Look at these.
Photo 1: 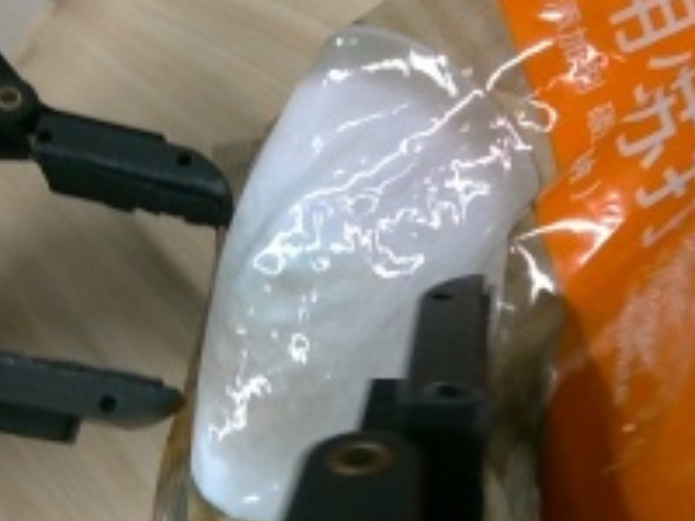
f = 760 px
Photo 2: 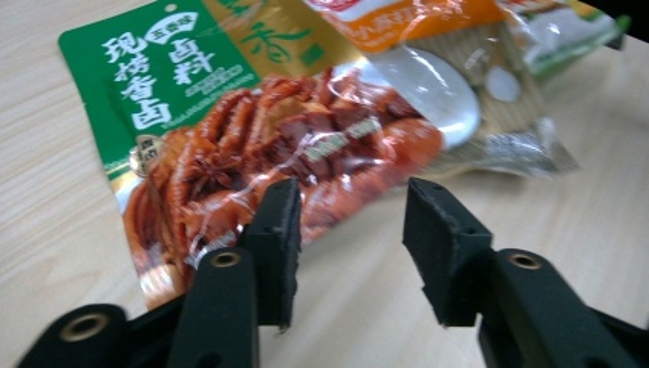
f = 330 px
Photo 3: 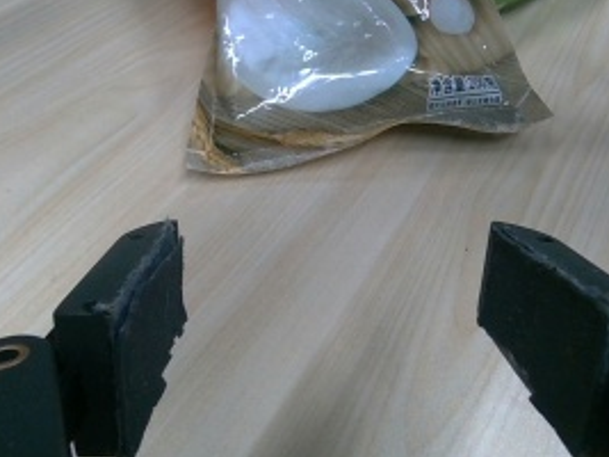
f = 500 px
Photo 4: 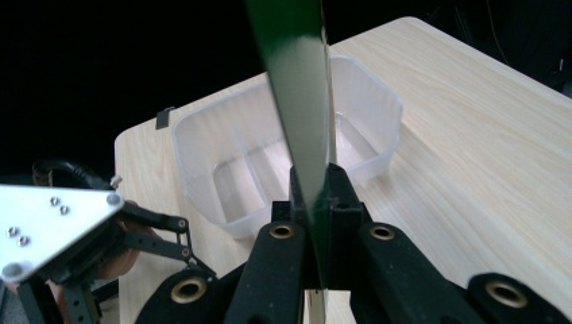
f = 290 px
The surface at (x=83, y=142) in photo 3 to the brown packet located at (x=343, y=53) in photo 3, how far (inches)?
4.5
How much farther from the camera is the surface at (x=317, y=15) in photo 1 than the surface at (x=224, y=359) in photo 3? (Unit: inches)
2.5
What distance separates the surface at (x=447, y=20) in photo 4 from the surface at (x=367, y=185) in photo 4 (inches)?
52.8
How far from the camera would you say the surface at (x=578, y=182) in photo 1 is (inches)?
3.6
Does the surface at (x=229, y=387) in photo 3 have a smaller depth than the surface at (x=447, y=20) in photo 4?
Yes.
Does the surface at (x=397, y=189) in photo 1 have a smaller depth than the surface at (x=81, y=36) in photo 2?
Yes.
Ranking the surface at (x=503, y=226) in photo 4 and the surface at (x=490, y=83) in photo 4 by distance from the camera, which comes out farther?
surface at (x=490, y=83) in photo 4
